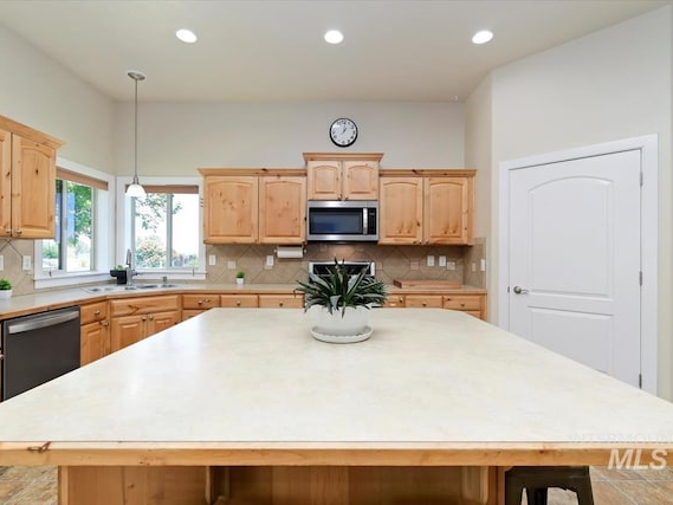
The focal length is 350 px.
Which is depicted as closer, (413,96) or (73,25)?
(73,25)

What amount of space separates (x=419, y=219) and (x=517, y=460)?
10.7ft

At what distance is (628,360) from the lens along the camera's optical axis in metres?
2.59

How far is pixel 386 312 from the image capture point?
193 cm

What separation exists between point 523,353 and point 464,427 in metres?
0.64

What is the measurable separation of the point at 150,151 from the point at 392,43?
9.68 feet

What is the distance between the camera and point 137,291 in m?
3.26

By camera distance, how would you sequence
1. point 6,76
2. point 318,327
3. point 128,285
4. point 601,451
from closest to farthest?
point 601,451, point 318,327, point 6,76, point 128,285

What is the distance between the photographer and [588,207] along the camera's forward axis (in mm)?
2781

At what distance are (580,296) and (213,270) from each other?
3.66 metres

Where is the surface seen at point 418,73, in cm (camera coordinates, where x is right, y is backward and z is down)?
(81, -344, -177)

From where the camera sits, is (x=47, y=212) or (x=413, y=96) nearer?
(x=47, y=212)

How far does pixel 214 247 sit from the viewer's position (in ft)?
13.4

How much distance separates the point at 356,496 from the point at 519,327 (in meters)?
2.64

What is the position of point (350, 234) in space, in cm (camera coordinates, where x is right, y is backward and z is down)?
(15, -368, -19)

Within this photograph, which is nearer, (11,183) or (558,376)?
(558,376)

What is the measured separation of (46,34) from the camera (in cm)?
282

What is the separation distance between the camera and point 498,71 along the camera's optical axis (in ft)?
10.9

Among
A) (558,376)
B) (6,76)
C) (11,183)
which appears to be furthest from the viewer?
(6,76)

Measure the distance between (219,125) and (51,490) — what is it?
357 cm

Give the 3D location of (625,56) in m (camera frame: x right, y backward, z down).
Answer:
(2.19, -2.63, -1.49)

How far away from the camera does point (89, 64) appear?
10.7ft

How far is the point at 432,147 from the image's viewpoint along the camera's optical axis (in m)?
4.10
